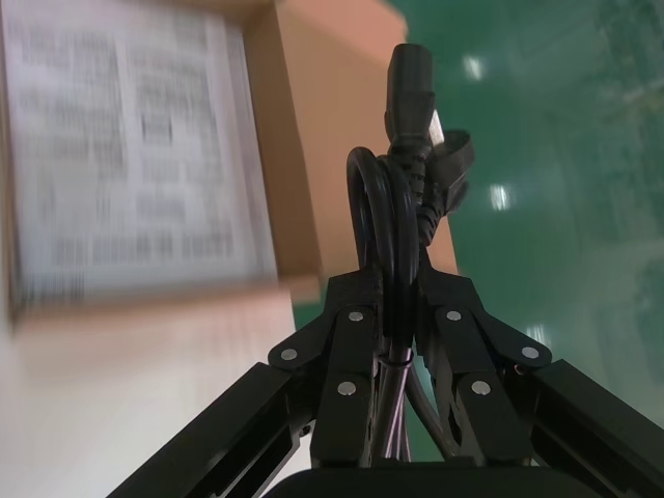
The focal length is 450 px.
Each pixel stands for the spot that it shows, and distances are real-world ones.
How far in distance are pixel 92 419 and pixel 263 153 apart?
22.1cm

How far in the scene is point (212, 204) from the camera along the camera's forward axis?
342mm

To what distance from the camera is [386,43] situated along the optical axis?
1.365 ft

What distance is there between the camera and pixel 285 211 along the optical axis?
0.354 m

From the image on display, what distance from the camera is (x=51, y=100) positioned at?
11.55 inches

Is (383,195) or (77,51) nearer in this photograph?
(383,195)

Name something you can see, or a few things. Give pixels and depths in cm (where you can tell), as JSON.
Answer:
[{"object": "box", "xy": [294, 156], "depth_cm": 34.4}, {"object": "bundled black power cable", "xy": [391, 208]}]

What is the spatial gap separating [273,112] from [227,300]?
0.151 meters

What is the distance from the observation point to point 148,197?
0.316 meters

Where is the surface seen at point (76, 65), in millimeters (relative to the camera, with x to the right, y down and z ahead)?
(-164, -118, 307)

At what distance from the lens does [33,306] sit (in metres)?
0.259

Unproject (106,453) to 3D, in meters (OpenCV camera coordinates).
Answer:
(-0.125, 0.115, 0.262)

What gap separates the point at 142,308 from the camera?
0.947 ft

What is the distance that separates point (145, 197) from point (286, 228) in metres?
0.100

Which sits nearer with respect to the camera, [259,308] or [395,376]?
[395,376]

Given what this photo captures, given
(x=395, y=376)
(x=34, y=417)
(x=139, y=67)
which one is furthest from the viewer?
(x=139, y=67)

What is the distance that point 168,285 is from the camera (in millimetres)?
309
